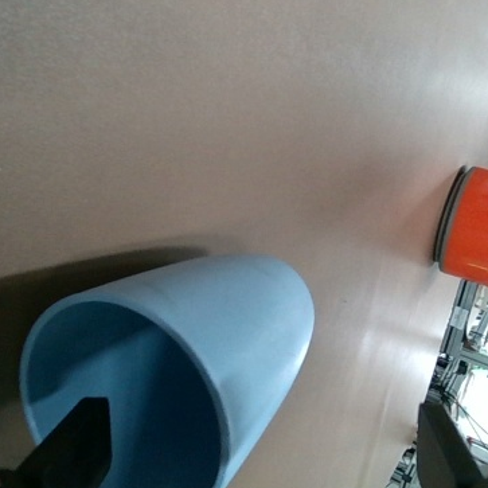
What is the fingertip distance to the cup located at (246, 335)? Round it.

3 cm.

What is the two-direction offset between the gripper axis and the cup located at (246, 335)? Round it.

Left 1 cm / up 3 cm.

